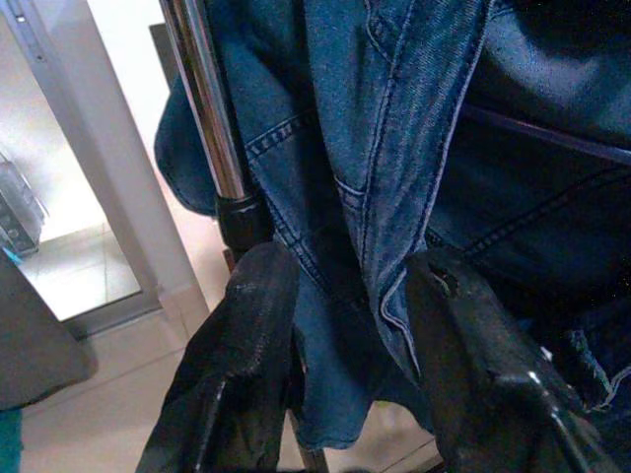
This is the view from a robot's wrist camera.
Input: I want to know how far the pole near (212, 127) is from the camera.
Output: roughly 19.7 cm
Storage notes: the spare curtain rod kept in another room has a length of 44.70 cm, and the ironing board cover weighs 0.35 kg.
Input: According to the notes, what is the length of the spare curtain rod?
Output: It is 44.70 cm.
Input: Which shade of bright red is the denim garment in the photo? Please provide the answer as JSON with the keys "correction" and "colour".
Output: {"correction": "The denim garment is not red.", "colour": "dark blue"}
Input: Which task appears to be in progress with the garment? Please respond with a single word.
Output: Hanging
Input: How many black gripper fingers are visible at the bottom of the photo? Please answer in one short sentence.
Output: There are two black gripper fingers visible.
